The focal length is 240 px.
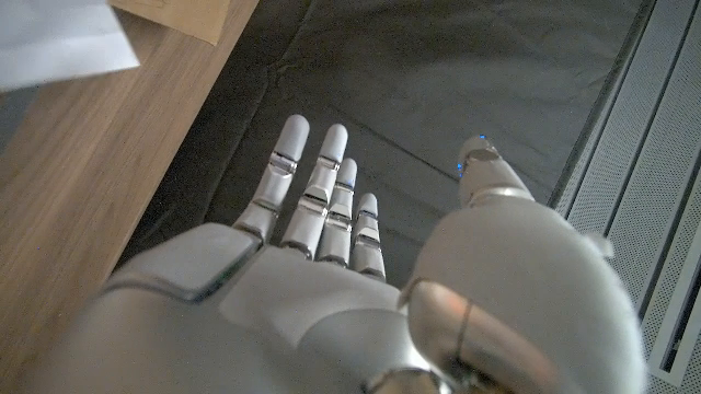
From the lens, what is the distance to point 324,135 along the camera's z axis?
0.525m

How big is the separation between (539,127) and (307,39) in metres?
0.607

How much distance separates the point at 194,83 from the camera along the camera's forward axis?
16.07 inches

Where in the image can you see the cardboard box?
[193, 13]

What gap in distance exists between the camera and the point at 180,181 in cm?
47.1

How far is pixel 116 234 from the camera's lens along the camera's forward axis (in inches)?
15.70

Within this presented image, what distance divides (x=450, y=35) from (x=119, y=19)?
23.45 inches

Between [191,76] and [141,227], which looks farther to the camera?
[141,227]

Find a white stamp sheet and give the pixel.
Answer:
(55, 39)

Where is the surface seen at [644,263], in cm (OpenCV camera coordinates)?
(115.1, 21.2, 96.8)

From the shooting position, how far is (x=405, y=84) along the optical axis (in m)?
0.561

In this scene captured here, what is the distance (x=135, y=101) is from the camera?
0.312 metres

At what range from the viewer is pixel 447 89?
580 mm

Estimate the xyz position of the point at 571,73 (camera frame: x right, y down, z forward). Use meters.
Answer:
(0.558, -0.314, 0.628)

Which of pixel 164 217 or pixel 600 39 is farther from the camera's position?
pixel 600 39

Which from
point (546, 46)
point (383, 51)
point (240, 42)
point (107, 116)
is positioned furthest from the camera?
point (546, 46)

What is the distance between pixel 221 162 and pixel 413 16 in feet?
1.690

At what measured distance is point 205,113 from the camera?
0.483 m

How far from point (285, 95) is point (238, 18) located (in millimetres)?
139
